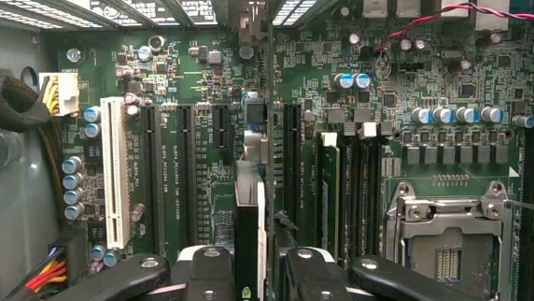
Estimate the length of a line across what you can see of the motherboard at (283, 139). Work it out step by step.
Real size ≈ 27.4 cm
Edge pixels: (63, 119), (523, 162)
Size in the image = √((523 - 63)² + (162 - 119)²) = 462 px
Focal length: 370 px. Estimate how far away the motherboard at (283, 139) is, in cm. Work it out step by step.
Depth = focal length × real size / size in the image = 370 × 27.4 / 462 = 21.9 cm
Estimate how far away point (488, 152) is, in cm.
21.4
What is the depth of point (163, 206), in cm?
21.9
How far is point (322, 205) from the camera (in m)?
0.214
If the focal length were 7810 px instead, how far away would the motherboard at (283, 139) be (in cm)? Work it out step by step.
Depth = focal length × real size / size in the image = 7810 × 27.4 / 462 = 463.2 cm
